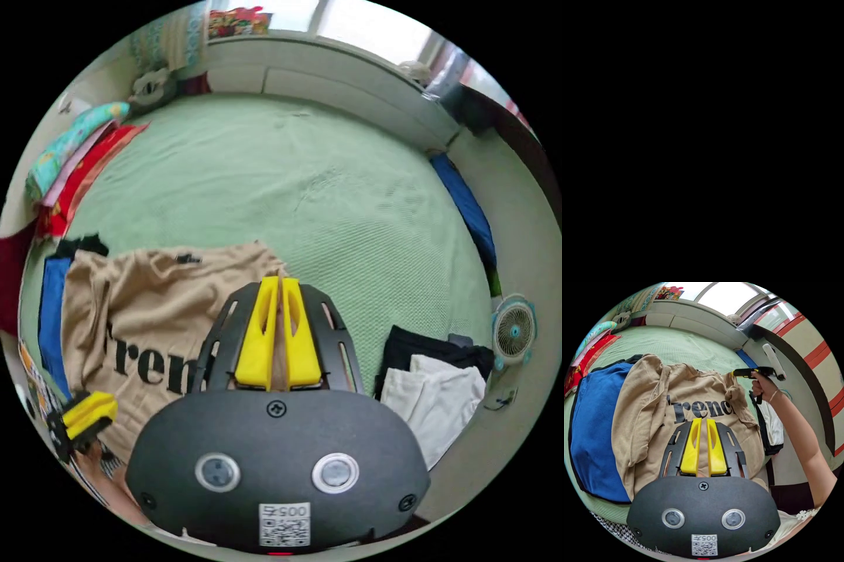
Question: need distance the brown t-shirt at <648, 419> to point <768, 466>
(Unit: mm)
Answer: 1810

Question: need distance point <755, 436> to point <683, 402>
(Unit: mm)
Answer: 359

Question: need distance point <767, 364> to point <669, 450>
(Unit: mm)
Answer: 1654

Question: need distance point <735, 424> to point <637, 409>
(Unit: mm)
Answer: 327

Question: Checking: how far is the brown t-shirt at <648, 419> from my camera right now in mm?
Answer: 138

Question: Which one is closer up, point <669, 450> or point <768, 466>?
Answer: point <669, 450>

Question: What's the camera depth reading for point <735, 424> in mm?
Answer: 324

Question: How far is point <755, 436> from me, looking through this camera in mm?
Answer: 355

